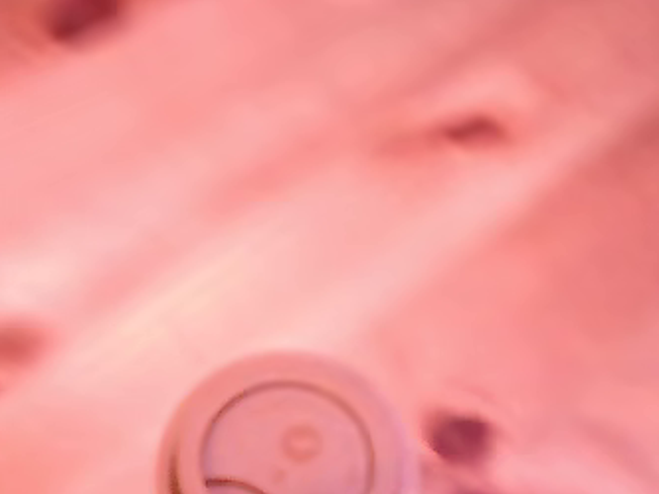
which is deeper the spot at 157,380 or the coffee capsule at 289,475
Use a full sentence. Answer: Comparing how far the spot at 157,380 and the coffee capsule at 289,475 are from the camera, the farther is the spot at 157,380.
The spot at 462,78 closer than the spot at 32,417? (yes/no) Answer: no
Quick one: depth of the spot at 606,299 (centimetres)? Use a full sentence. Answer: The image puts the spot at 606,299 at a depth of 25.0 cm.
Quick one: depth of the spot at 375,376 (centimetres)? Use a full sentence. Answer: Along the camera's viewing axis, the spot at 375,376 is 22.9 cm out.
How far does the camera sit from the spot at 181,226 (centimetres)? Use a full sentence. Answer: The estimated depth of the spot at 181,226 from the camera is 25.4 cm.
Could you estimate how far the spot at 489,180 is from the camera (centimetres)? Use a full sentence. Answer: From the viewpoint of this photo, the spot at 489,180 is 27.5 cm away.
